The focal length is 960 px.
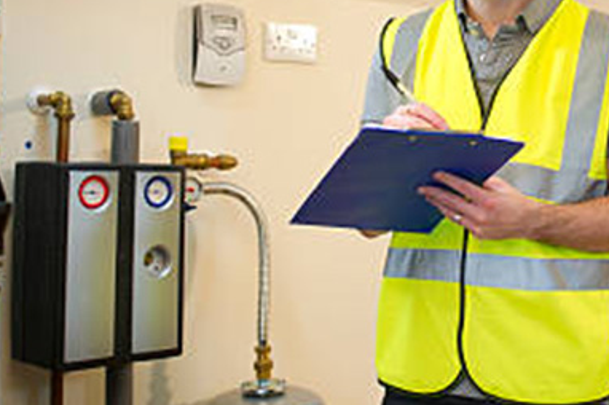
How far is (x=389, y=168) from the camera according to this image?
1302mm

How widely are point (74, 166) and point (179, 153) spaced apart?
0.30 m

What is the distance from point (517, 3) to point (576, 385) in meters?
0.63

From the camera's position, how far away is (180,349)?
7.11 feet

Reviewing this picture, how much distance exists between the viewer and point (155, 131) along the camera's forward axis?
230cm

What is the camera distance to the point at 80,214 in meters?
2.01

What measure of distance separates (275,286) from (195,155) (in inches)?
17.9

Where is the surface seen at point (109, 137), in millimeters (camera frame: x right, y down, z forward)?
(-423, -146, 2220)

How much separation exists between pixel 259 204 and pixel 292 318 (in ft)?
1.21

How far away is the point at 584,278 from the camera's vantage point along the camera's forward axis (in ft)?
4.90

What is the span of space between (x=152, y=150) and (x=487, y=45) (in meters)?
0.98

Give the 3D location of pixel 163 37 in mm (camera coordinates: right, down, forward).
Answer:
(-323, -387, 2303)

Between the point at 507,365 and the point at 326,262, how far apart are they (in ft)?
4.01

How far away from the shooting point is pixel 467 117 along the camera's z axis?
1547mm

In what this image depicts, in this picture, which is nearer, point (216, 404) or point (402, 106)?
point (402, 106)

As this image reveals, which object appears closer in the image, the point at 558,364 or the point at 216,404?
the point at 558,364

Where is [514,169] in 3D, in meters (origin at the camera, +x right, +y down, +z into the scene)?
(0.33, -0.05, 1.50)

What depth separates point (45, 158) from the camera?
2153 millimetres

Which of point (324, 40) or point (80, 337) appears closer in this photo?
point (80, 337)

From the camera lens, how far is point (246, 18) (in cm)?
244

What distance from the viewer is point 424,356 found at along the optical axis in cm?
154

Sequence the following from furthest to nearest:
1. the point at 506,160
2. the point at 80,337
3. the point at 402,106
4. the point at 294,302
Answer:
1. the point at 294,302
2. the point at 80,337
3. the point at 402,106
4. the point at 506,160

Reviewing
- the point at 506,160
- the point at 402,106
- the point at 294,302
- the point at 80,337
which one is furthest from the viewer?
the point at 294,302
